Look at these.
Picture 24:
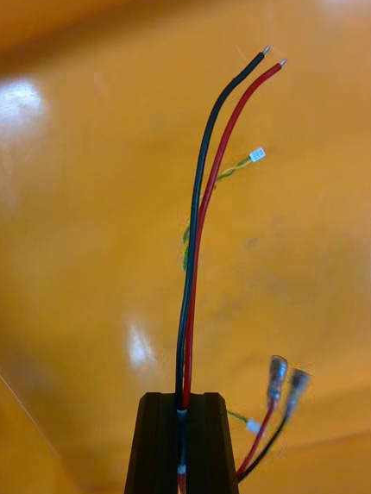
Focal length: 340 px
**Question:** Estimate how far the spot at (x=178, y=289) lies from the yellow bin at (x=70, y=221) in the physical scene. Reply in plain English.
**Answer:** The distance of the yellow bin at (x=70, y=221) from the spot at (x=178, y=289) is about 6 cm.

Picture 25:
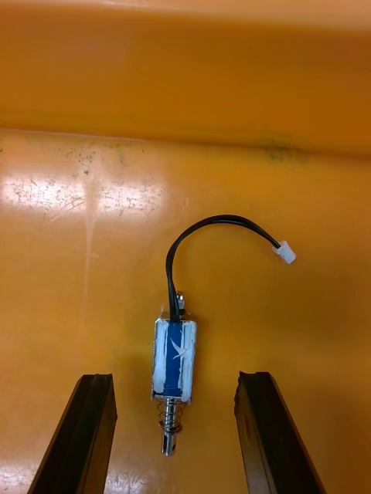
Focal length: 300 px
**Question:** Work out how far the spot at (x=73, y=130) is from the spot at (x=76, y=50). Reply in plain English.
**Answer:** The real-world distance between the spot at (x=73, y=130) and the spot at (x=76, y=50) is approximately 5 cm.

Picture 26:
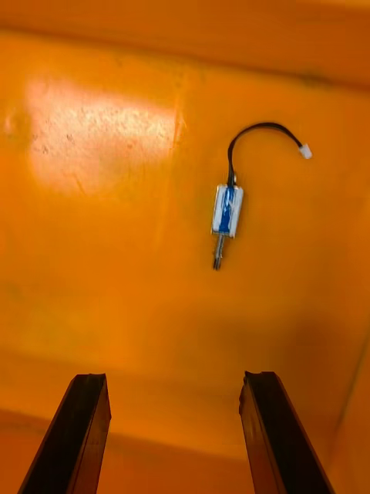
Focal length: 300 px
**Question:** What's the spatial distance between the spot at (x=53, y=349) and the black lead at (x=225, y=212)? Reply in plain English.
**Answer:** The estimated distance from the black lead at (x=225, y=212) to the spot at (x=53, y=349) is 16 cm.

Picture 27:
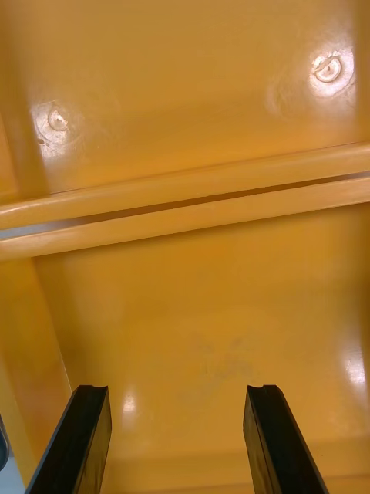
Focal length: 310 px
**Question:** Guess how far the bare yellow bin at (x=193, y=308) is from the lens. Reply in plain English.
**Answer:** The camera is separated from the bare yellow bin at (x=193, y=308) by 27 cm.

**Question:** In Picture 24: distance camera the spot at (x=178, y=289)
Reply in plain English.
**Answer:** In camera coordinates, the spot at (x=178, y=289) has a depth of 18 cm.

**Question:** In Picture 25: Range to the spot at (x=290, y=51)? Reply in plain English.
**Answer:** By my estimate, the spot at (x=290, y=51) is 7 cm from the camera.

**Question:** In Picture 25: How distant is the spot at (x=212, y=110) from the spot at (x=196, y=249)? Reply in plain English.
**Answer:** From the spot at (x=196, y=249) to the spot at (x=212, y=110) it is 5 cm.

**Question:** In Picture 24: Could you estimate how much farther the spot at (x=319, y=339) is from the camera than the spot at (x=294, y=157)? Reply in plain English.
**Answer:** Compared with the spot at (x=294, y=157), the spot at (x=319, y=339) is farther from the lens by 4 cm.

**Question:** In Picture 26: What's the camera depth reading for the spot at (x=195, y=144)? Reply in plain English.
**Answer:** The spot at (x=195, y=144) sits 19 cm from the camera.

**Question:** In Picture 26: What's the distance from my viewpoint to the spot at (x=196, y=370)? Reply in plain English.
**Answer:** The camera sees the spot at (x=196, y=370) at a depth of 22 cm.

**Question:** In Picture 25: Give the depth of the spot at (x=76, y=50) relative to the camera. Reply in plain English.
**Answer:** Looking through the camera, the spot at (x=76, y=50) is about 7 cm away.

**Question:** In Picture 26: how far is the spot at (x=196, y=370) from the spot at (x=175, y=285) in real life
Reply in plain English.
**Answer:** Measured in 3D, the distance from the spot at (x=175, y=285) to the spot at (x=196, y=370) is 7 cm.

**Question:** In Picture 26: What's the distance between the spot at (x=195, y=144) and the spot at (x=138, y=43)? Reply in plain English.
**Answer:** The estimated distance from the spot at (x=138, y=43) to the spot at (x=195, y=144) is 7 cm.

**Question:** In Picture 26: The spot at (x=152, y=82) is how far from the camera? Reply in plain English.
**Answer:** The spot at (x=152, y=82) sits 18 cm from the camera.

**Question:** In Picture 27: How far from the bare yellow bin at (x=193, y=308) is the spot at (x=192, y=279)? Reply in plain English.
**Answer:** The distance from the spot at (x=192, y=279) to the bare yellow bin at (x=193, y=308) is 3 cm.

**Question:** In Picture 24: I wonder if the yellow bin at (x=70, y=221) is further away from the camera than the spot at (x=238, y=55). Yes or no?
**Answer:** Yes

